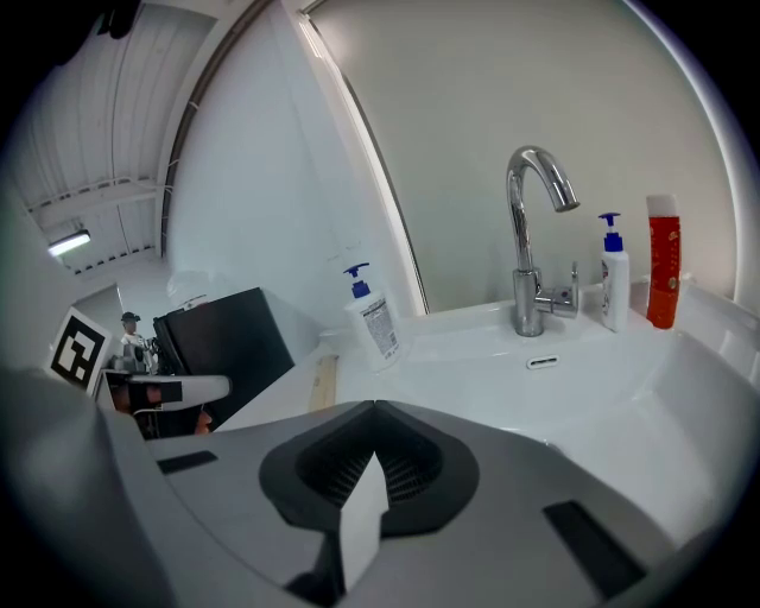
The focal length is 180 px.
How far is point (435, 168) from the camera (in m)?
0.404
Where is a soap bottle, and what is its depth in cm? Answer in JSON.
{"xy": [371, 317], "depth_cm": 31.2}
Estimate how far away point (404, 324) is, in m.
0.392
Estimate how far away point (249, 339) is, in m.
0.559
